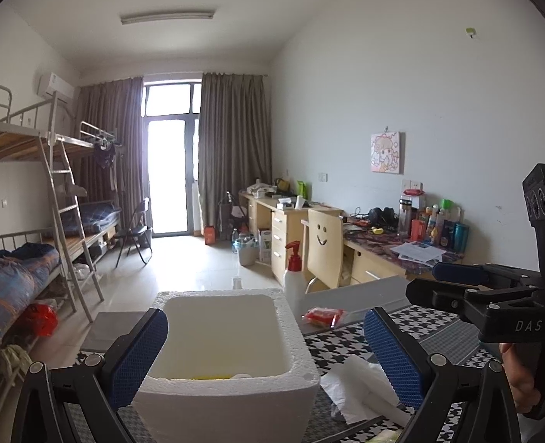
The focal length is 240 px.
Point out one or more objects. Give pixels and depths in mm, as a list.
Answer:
- red packet [323,316]: 484 mm
- white foam box [225,357]: 304 mm

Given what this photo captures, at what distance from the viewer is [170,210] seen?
3.705 m

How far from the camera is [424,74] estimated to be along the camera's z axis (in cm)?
107.8

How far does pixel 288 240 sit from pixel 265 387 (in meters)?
1.845

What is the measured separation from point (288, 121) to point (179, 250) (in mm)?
2366

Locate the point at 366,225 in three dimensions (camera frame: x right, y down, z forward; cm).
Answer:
(60.2, 1.9, 145.2)

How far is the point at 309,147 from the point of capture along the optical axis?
2678 millimetres

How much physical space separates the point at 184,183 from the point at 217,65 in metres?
2.124

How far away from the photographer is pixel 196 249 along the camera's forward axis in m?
3.204

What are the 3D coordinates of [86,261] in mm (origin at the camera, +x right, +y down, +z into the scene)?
(-2094, 407, 2055)

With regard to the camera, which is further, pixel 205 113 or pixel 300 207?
pixel 205 113

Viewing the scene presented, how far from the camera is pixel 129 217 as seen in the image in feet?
10.561

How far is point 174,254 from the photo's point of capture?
2.991 metres

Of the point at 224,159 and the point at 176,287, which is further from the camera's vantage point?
the point at 224,159

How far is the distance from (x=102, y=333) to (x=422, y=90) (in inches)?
74.39

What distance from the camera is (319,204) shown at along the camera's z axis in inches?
98.28

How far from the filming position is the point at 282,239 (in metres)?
2.077

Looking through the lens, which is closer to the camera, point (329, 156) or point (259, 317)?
point (259, 317)
